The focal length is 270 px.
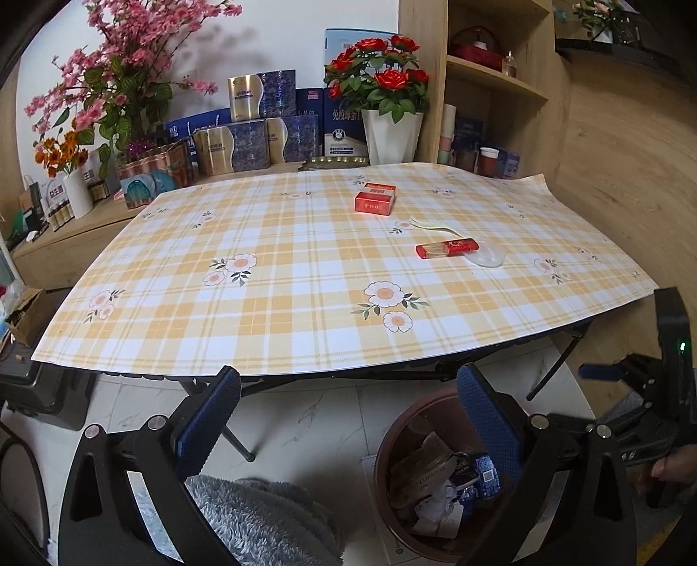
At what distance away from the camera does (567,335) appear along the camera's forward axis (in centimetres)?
73.6

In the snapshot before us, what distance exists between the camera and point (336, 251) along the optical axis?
32.7 centimetres

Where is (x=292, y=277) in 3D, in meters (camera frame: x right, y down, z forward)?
(-0.058, -0.012, 0.285)

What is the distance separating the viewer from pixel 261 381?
0.195 metres

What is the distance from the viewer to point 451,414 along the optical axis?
0.370 meters

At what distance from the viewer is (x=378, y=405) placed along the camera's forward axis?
680mm

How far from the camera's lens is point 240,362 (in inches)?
7.82

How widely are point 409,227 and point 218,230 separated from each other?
29.1 centimetres

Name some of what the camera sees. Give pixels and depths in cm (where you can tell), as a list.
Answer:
- wooden wall [632,174]
- red cigarette box [375,201]: 40.6 cm
- red tube-shaped wrapper [447,248]: 31.7 cm
- clear plastic lid [488,258]
- bin [392,431]: 30.3 cm
- checked tablecloth [283,270]: 29.4 cm

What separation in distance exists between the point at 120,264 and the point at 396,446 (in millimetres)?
505

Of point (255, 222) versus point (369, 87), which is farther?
point (369, 87)

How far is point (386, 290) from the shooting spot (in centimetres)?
27.3

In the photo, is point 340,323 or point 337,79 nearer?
point 340,323

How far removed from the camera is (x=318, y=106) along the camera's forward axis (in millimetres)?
748

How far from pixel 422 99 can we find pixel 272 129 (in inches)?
18.62

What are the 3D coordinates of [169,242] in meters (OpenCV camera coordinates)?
(-0.278, -0.074, 0.350)

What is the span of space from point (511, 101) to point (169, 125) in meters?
1.286

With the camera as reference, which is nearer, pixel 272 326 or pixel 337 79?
pixel 272 326
